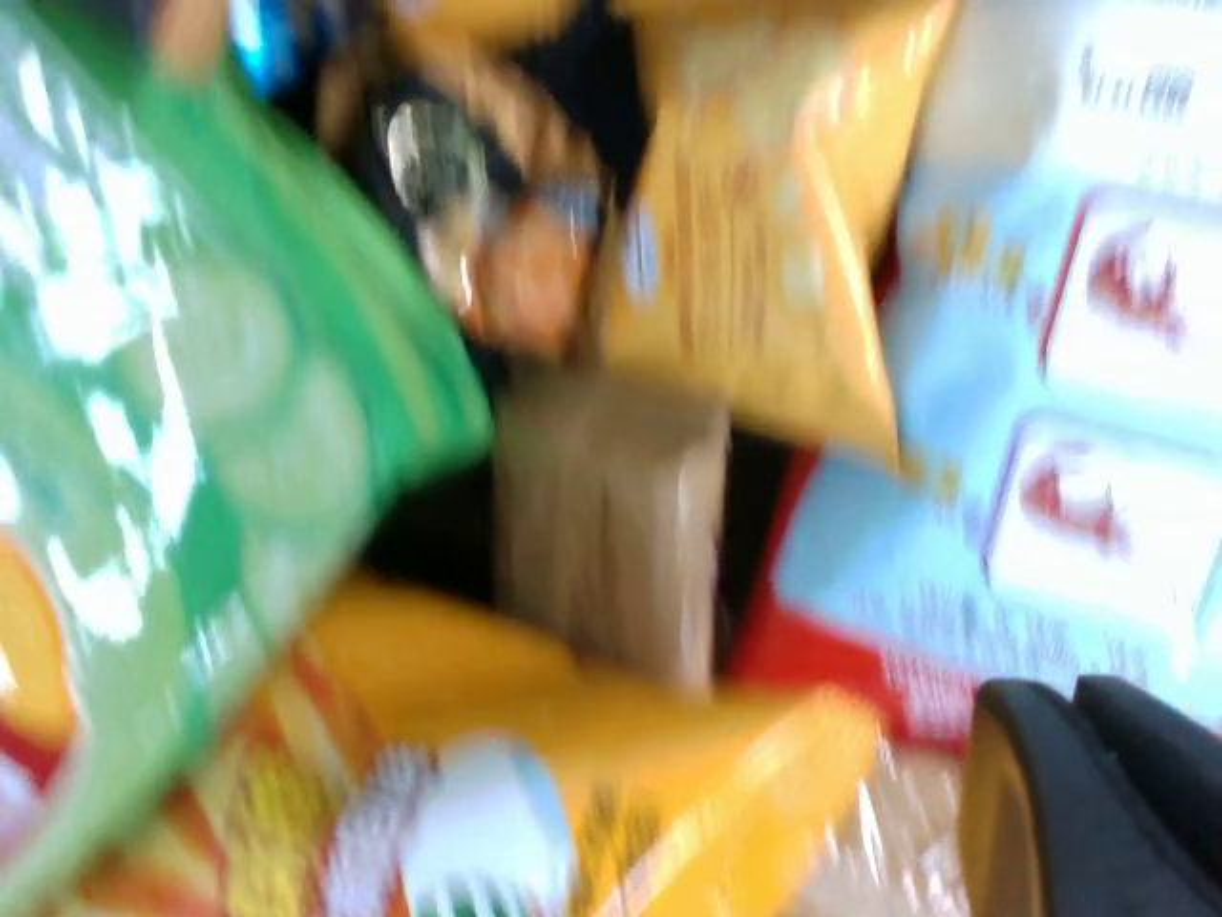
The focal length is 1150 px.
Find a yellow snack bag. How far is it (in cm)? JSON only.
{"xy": [736, 295], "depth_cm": 23.6}
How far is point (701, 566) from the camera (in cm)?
24.9
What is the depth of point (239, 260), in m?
0.20
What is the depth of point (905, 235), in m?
0.23
